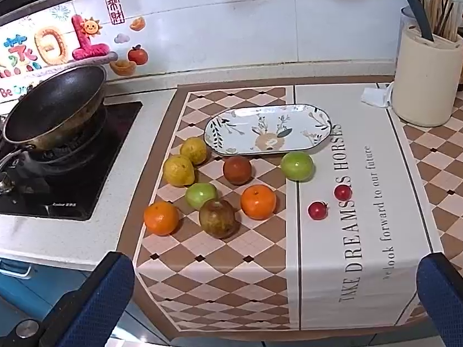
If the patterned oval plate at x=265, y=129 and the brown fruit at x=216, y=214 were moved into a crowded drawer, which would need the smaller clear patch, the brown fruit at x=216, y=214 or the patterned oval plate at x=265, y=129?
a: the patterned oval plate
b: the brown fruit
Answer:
b: the brown fruit
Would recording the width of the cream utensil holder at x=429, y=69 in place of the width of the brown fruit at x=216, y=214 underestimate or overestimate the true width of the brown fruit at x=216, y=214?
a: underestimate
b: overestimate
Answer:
b: overestimate
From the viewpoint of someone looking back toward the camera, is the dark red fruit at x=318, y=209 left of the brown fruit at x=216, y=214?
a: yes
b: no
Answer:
a: yes
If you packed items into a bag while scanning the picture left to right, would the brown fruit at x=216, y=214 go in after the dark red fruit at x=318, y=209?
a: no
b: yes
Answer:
a: no
